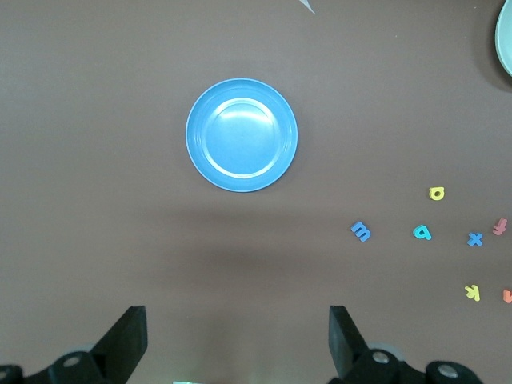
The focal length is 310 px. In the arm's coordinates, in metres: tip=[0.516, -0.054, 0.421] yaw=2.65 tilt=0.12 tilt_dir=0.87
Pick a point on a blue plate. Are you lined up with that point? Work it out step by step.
Blue plate: at (241, 134)
Going straight down, the gripper lands at: (258, 183)
Gap right in the picture ≈ -0.030 m
Gap up in the picture ≈ 0.090 m
Picture right, in the arm's axes = (cos(yaw), sin(yaw)) = (cos(2.65), sin(2.65)) = (-0.882, 0.472)
Picture up, in the arm's axes = (-sin(yaw), cos(yaw)) = (-0.472, -0.882)
Move = gap right * picture right + gap up * picture up = -0.030 * (-0.882, 0.472) + 0.090 * (-0.472, -0.882) = (-0.016, -0.094) m
Goal = tip + move = (0.516, -0.054) + (-0.016, -0.094) = (0.500, -0.148) m
Length of the move = sqrt((-0.016)^2 + (-0.094)^2) = 0.095 m
Lined up (within 0.02 m)? 0.095 >= 0.02, so no
